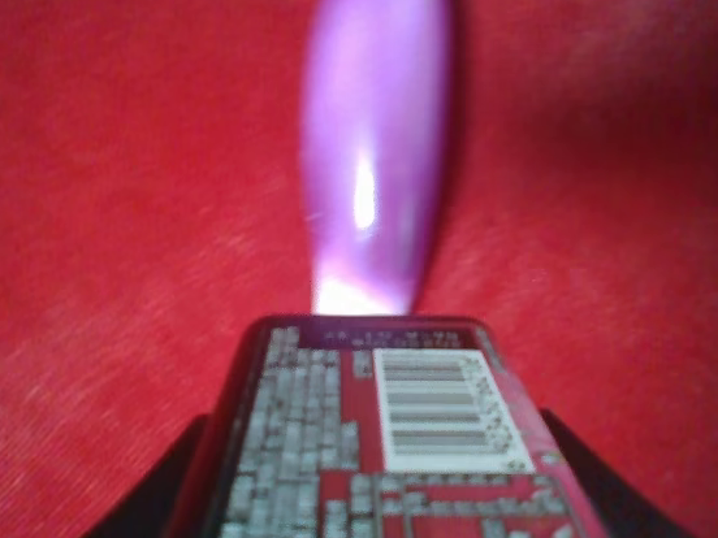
| pixel (x=634, y=76) camera range | 0.315 m |
| estimated depth of pixel (x=364, y=52) | 0.265 m |
| distance camera to pixel (x=600, y=104) | 0.315 m |
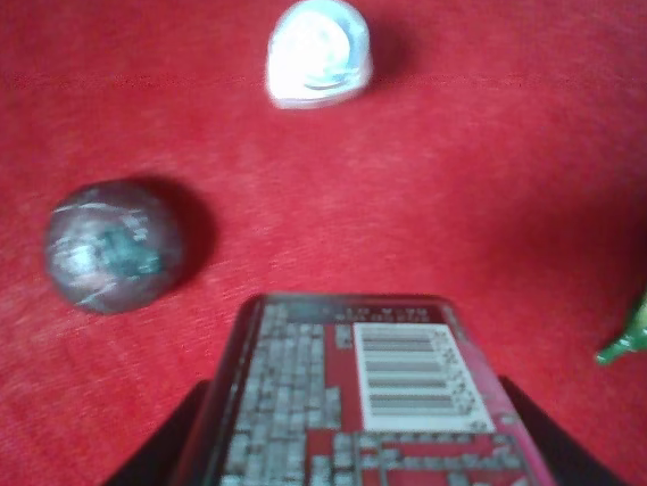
| pixel (x=168, y=14) camera range | 0.326 m |
| estimated depth of pixel (x=345, y=459) | 0.078 m |
| distance camera to pixel (x=250, y=99) | 0.332 m |
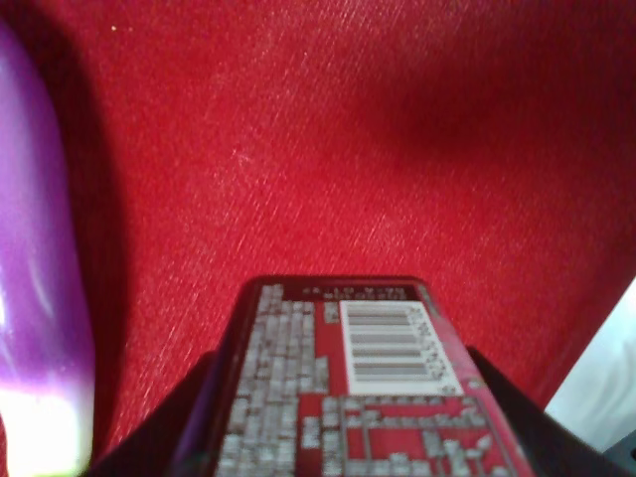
| pixel (x=120, y=211) camera range | 0.241 m |
| estimated depth of pixel (x=174, y=63) | 0.234 m |
| distance camera to pixel (x=35, y=71) | 0.211 m |
